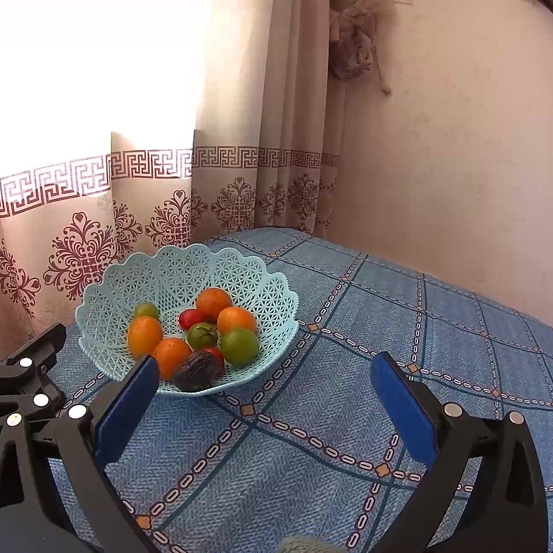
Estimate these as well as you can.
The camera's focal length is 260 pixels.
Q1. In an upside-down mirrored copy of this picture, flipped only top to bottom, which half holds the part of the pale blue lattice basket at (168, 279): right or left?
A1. left

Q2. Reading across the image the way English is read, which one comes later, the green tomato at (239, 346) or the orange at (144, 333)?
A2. the green tomato

